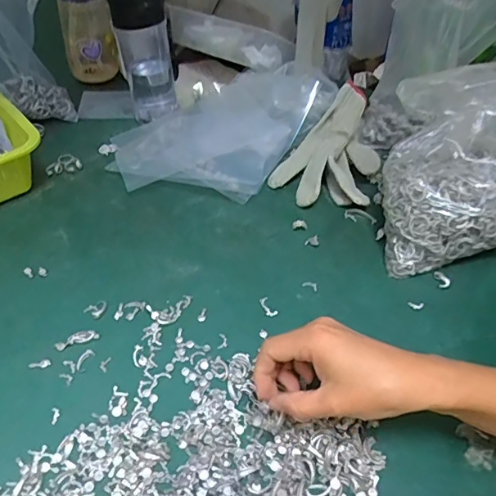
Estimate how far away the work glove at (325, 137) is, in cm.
60.7
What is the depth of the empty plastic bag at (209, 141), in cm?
64.6
